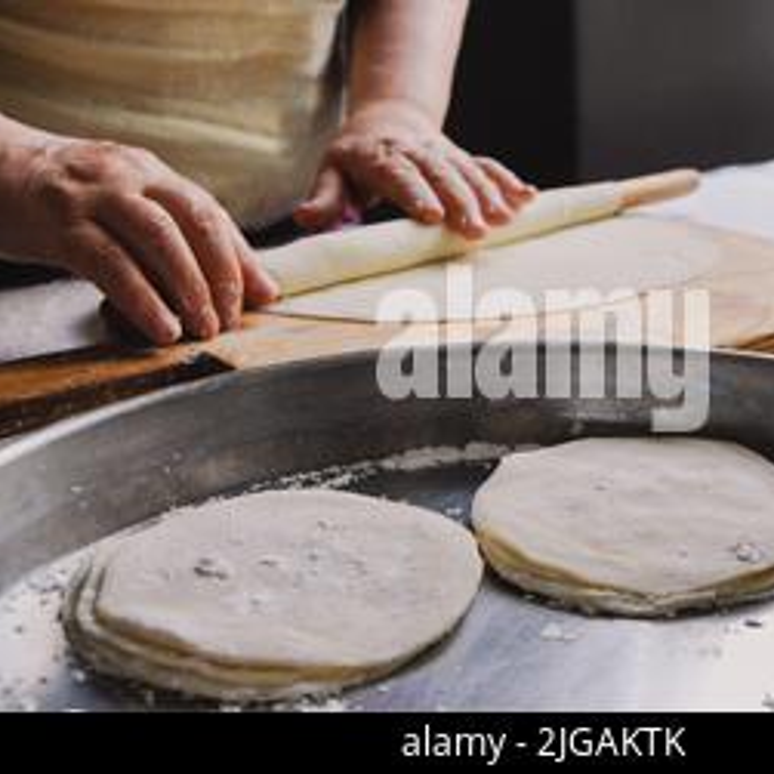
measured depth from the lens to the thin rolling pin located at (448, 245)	124 centimeters
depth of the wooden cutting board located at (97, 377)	101 centimeters
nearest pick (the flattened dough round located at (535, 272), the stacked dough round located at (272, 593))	The stacked dough round
